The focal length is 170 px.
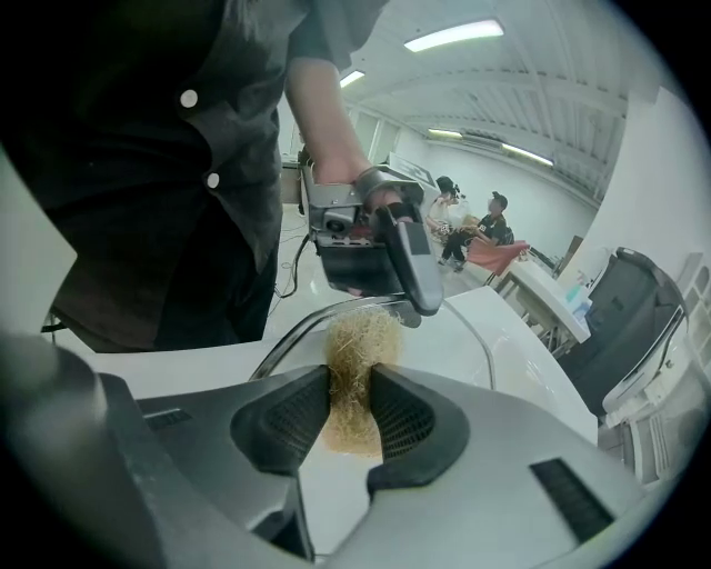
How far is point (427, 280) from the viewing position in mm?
122

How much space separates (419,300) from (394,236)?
0.054 m

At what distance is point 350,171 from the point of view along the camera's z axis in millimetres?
153

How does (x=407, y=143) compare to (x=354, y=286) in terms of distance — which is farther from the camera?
(x=407, y=143)

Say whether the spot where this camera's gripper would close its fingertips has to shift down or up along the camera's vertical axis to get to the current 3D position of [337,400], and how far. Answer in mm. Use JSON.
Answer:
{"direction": "down", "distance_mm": 28}

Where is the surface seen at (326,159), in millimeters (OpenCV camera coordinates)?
(-27, -124, 151)

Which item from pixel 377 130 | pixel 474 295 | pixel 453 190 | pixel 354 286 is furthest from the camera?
pixel 377 130

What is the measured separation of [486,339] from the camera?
0.699ft

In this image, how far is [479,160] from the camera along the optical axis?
3.652m

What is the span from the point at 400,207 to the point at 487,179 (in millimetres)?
5920

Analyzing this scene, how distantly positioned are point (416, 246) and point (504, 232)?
2.547 m

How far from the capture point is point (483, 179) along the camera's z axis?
3.736 m

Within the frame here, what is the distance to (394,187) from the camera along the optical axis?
0.142 metres

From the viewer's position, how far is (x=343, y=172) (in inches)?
6.06

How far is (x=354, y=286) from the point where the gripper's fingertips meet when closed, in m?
0.076

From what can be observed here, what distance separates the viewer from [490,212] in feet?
5.824

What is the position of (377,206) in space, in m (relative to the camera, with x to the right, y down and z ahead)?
(0.023, -0.067, 0.146)

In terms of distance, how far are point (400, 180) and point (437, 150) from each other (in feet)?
23.127

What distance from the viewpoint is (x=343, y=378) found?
0.315 feet

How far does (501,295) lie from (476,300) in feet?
2.142

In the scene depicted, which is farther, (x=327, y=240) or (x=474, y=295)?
(x=474, y=295)

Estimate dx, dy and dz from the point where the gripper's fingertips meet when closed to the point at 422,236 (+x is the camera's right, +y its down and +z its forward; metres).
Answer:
(0.066, -0.089, 0.025)

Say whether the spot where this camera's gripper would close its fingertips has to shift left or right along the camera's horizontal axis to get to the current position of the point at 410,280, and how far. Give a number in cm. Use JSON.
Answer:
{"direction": "right", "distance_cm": 5.1}

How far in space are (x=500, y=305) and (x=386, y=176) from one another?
345 mm

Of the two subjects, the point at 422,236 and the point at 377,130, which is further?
the point at 377,130

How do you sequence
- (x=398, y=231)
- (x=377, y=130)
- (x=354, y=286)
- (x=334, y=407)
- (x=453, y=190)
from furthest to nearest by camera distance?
(x=377, y=130) → (x=453, y=190) → (x=354, y=286) → (x=398, y=231) → (x=334, y=407)

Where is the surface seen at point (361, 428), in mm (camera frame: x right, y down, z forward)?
(7, 108, 98)
